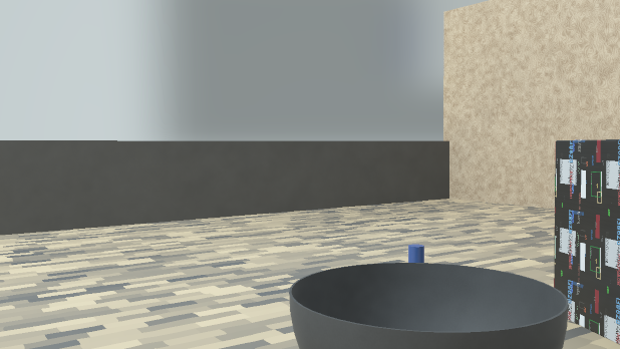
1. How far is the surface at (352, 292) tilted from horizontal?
80 degrees.
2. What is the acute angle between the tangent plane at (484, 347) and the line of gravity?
3 degrees.
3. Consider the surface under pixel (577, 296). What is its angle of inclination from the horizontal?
90 degrees.
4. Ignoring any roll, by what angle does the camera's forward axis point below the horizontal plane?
3 degrees.
